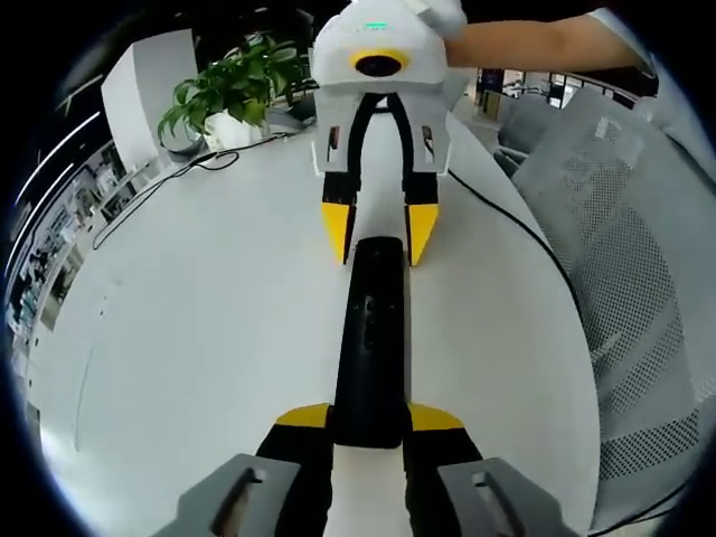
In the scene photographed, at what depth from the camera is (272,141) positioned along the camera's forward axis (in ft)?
1.51

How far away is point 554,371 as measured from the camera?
12.6cm

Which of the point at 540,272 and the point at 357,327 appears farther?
the point at 540,272

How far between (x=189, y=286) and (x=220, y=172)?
325 millimetres

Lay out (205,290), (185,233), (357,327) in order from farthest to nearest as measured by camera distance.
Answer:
(185,233) → (205,290) → (357,327)

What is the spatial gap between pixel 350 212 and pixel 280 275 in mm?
84

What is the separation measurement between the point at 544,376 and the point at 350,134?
21.8cm

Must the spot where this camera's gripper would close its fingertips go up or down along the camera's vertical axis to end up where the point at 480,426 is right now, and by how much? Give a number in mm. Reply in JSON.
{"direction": "down", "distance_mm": 35}

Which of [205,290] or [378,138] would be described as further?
[378,138]

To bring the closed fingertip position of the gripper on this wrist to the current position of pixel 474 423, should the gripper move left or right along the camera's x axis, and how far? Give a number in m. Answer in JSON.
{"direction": "right", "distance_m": 0.066}

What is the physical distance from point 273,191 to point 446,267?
0.25 meters

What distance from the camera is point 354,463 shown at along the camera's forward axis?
0.11 m

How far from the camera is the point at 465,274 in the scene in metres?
0.18

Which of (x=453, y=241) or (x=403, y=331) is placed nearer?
(x=403, y=331)

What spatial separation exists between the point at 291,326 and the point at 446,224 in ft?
0.57

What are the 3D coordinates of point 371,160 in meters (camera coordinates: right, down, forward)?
(0.002, -0.191, 0.324)

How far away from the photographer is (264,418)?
12.5cm

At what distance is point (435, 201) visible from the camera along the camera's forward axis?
6.14 inches

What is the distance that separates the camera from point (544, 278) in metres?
0.18

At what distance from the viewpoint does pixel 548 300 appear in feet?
0.53

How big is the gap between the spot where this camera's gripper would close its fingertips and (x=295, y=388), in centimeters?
5.0

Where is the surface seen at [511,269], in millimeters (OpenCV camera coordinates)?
(126, -15, 185)

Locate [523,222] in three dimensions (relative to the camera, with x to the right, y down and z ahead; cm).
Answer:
(17.5, -7.4, 22.4)

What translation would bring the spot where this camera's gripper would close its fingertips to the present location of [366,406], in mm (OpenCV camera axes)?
(0, 16, -6)

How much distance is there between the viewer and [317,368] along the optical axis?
0.479 ft

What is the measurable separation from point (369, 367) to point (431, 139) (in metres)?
0.15

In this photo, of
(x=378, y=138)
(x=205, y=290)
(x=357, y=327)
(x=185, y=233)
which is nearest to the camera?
(x=357, y=327)
